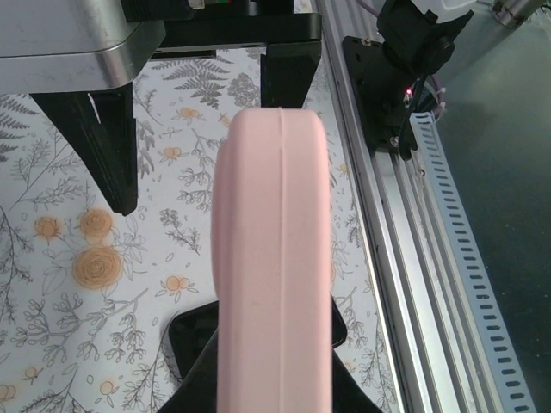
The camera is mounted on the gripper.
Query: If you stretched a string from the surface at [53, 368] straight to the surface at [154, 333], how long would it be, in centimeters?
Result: 7.5 cm.
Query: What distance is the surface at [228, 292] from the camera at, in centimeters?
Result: 5.8 cm.
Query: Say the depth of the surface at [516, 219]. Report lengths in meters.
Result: 0.495 m.
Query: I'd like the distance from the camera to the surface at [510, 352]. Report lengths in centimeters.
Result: 39.9 cm.
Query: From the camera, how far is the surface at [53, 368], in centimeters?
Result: 26.9 cm.
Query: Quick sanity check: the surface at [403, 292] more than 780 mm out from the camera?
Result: No.
